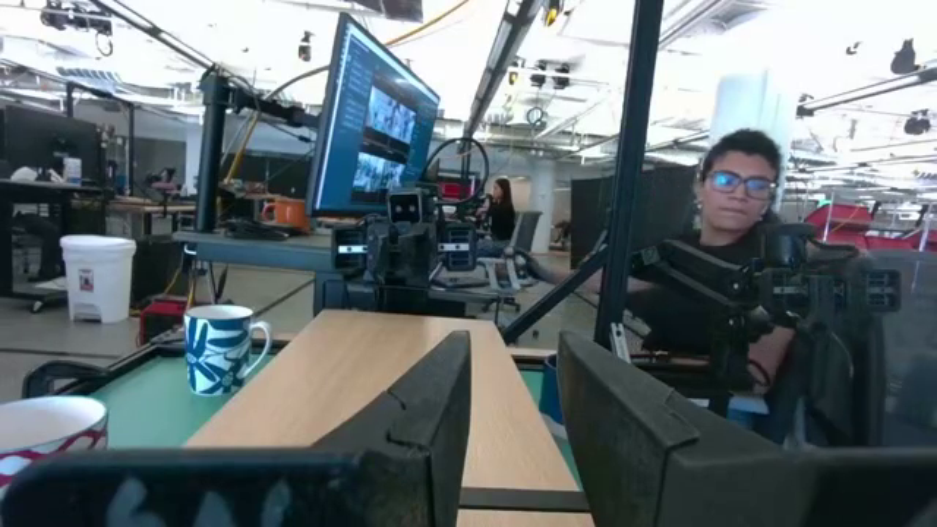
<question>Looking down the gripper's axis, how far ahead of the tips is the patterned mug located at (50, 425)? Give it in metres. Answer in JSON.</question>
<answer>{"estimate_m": 0.17}</answer>
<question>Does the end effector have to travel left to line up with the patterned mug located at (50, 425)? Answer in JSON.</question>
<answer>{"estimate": true}</answer>
